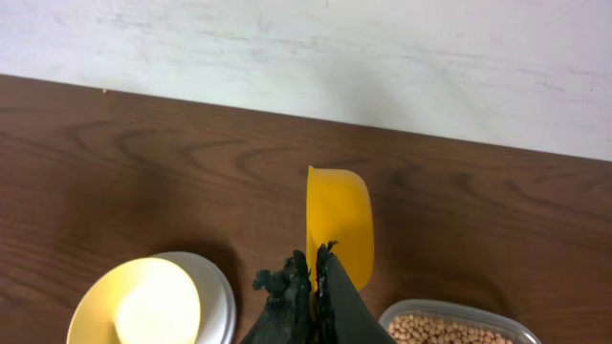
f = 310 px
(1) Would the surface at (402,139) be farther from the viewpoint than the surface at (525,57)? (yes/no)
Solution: yes
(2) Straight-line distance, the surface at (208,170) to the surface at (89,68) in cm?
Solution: 28.1 centimeters
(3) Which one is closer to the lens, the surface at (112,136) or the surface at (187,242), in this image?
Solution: the surface at (187,242)
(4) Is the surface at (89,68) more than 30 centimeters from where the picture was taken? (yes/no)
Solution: yes
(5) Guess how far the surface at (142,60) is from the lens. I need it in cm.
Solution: 48.1 centimeters
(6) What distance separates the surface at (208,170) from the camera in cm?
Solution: 46.9 centimeters
